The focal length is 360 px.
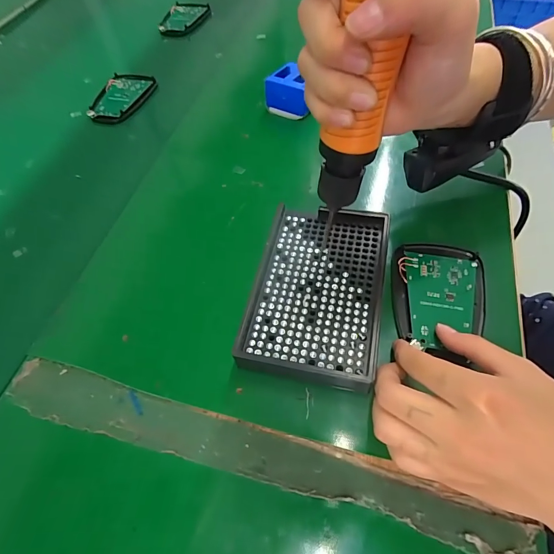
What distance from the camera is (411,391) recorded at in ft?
0.649

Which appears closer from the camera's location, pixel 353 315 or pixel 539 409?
pixel 539 409

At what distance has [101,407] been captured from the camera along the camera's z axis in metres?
0.241

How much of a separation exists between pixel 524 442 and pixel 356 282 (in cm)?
13.2

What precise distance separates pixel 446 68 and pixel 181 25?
1.692 ft

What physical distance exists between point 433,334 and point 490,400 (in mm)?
77

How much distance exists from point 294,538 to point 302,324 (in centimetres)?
12.1

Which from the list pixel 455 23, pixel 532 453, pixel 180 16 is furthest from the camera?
pixel 180 16

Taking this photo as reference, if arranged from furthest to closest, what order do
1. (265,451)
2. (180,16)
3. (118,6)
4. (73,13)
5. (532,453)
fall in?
(118,6)
(73,13)
(180,16)
(265,451)
(532,453)

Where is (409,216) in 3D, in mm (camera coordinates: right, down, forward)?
(123, -57, 333)

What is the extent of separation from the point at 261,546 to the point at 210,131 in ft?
1.229

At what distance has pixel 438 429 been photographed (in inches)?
7.06

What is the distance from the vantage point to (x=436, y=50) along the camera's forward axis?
6.11 inches

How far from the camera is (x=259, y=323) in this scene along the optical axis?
25.0cm

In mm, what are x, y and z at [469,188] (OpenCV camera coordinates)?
(170, -78, 317)

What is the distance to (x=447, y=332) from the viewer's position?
232mm

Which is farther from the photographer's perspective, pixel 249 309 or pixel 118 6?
pixel 118 6

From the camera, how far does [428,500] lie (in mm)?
197

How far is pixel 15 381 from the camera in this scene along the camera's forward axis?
256 millimetres

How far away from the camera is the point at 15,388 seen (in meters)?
0.254

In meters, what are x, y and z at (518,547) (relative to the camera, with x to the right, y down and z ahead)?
(0.122, 0.136, 0.181)

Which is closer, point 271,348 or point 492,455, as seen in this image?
point 492,455

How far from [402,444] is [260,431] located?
85 millimetres
